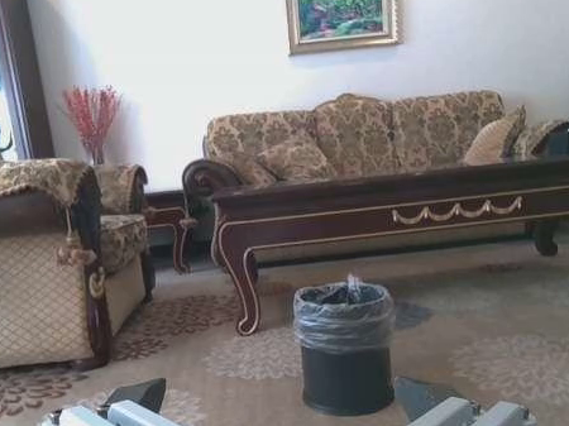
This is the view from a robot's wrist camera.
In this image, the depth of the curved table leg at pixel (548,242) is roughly 245 cm.
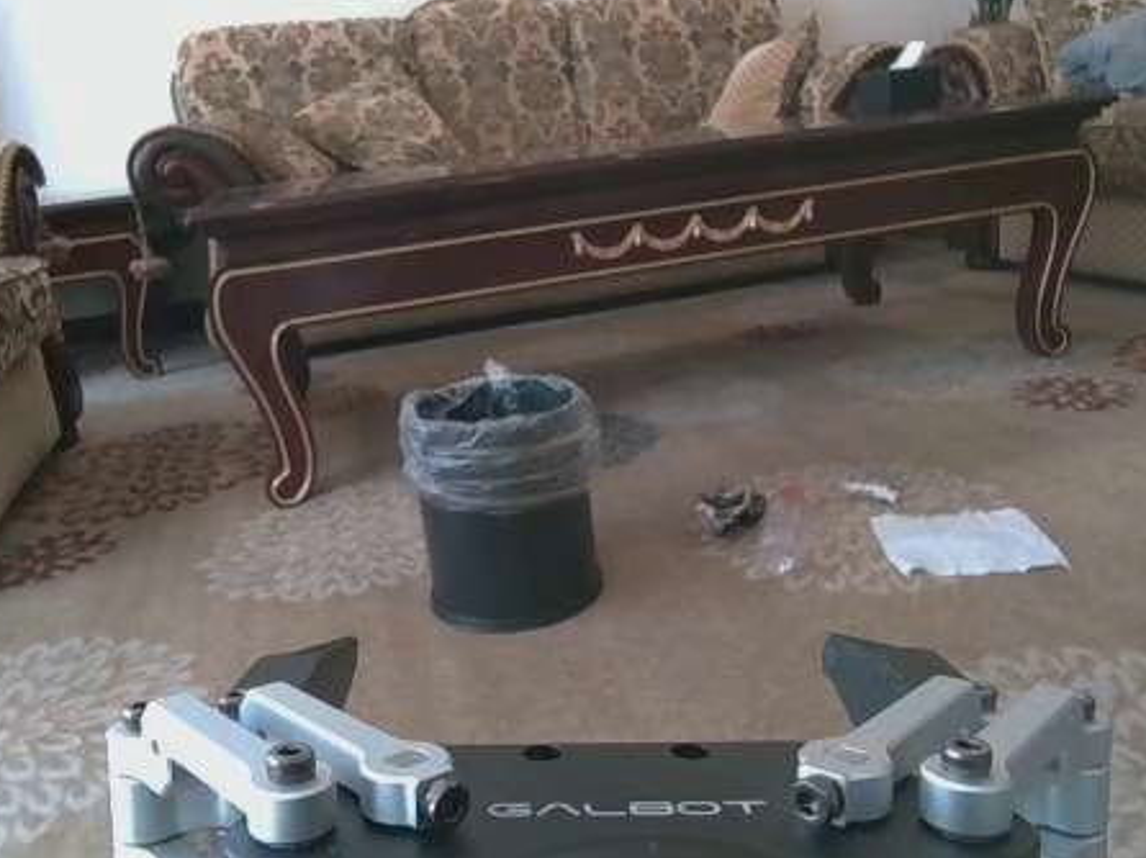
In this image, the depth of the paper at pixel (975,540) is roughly 131 cm.
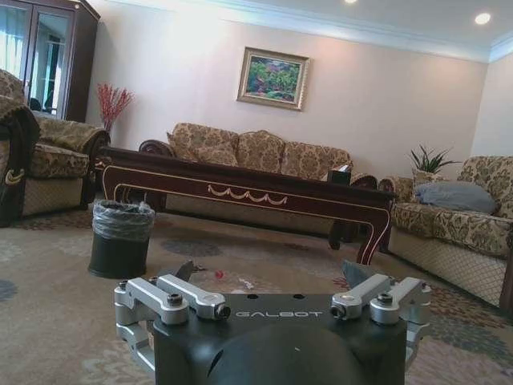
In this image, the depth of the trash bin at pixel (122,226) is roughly 119 cm.
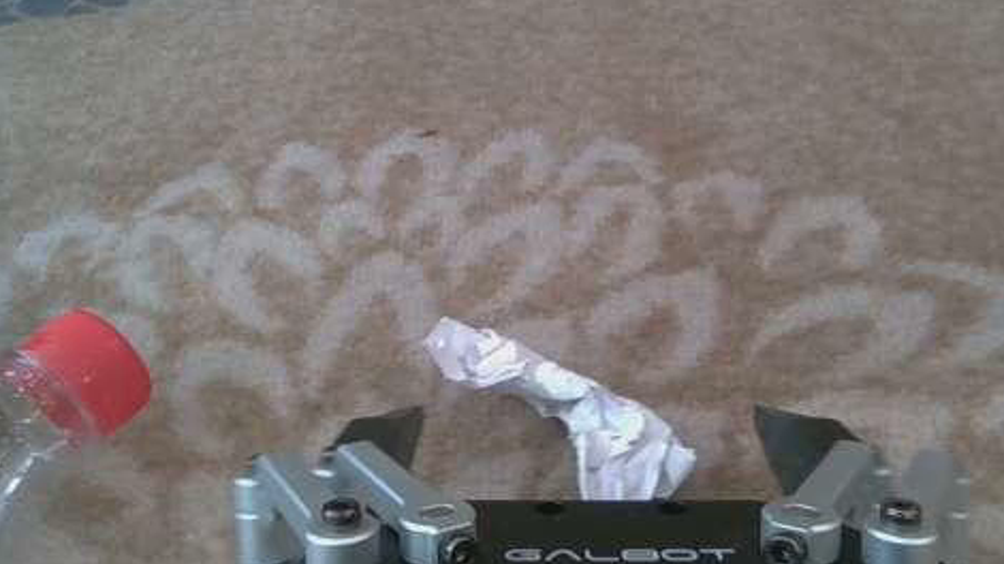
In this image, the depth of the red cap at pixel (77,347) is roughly 21 cm.
